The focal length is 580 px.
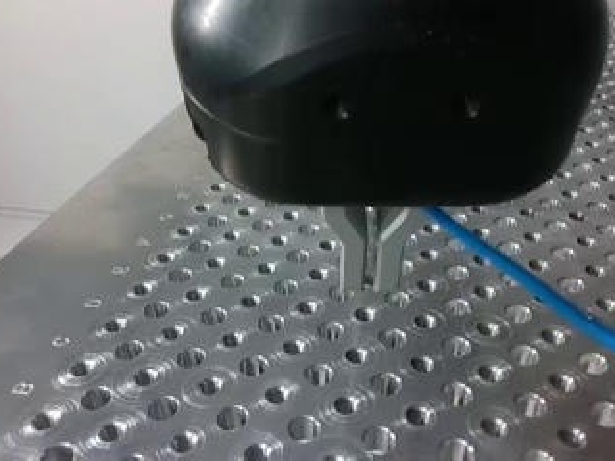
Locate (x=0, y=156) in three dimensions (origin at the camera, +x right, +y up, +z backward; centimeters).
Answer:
(-77.2, 18.6, -151.1)

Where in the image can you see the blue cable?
(585, 323)

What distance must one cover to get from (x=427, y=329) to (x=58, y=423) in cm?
11.3

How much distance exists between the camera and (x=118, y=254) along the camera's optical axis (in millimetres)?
231

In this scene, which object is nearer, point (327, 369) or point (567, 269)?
point (327, 369)

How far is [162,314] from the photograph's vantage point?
203 millimetres

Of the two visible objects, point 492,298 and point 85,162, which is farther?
point 85,162

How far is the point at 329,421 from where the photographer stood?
0.518 feet

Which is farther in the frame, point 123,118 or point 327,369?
point 123,118

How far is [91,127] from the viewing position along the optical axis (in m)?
1.410

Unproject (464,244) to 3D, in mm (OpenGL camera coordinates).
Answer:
(62, -6, -231)

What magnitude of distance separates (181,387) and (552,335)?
0.117 meters

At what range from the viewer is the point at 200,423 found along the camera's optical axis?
15.9cm

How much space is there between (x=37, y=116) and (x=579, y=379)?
4.859 feet

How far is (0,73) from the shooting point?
1.380 metres

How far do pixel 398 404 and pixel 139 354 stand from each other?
0.083 metres

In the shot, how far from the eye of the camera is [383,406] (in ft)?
0.532

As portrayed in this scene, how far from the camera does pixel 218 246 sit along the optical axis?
0.234m
